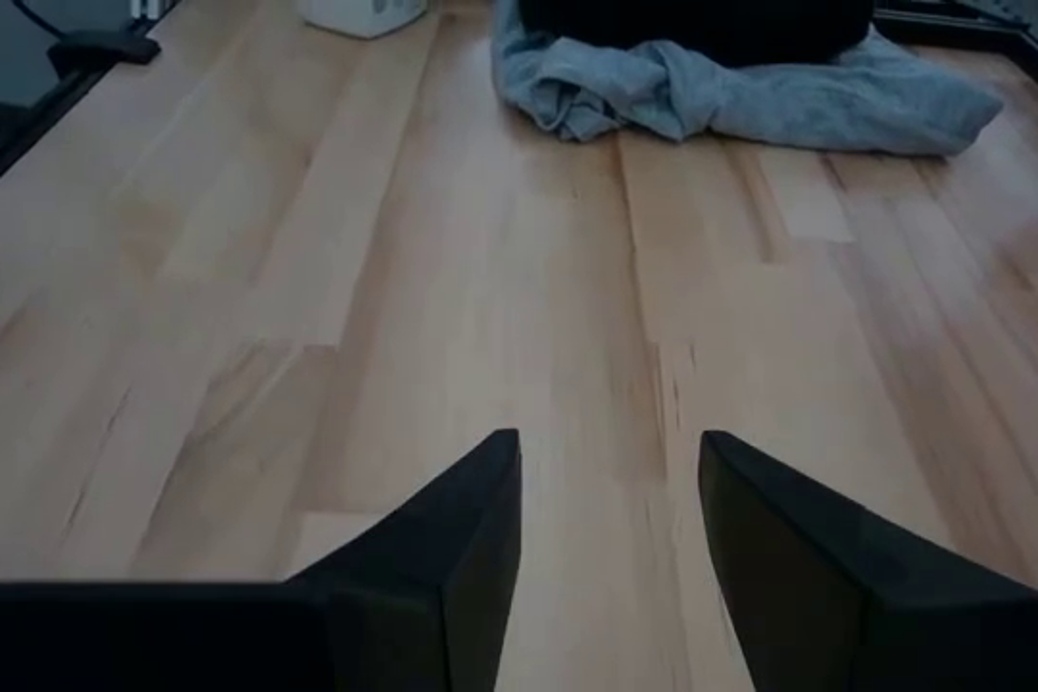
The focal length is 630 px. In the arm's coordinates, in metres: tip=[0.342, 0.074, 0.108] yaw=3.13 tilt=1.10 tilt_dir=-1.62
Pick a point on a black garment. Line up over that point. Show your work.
Black garment: at (748, 31)
Going straight down, the gripper lands at: (559, 663)
Offset right in the image ~ 0.130 m
Offset up in the image ~ 0.398 m
Image right, in the arm's axes = (cos(yaw), sin(yaw)) = (cos(3.13), sin(3.13)) = (-1.000, 0.012)
Image up, in the arm's axes = (-sin(yaw), cos(yaw)) = (-0.012, -1.000)
Move = offset right * image right + offset up * image up = 0.130 * (-1.000, 0.012) + 0.398 * (-0.012, -1.000) = (-0.135, -0.396) m
Target = tip + move = (0.342, 0.074) + (-0.135, -0.396) = (0.207, -0.322) m
Length of the move = sqrt((-0.135)**2 + (-0.396)**2) = 0.418 m
Lined up before moving (within 0.02 m)? 0.418 >= 0.02, so no
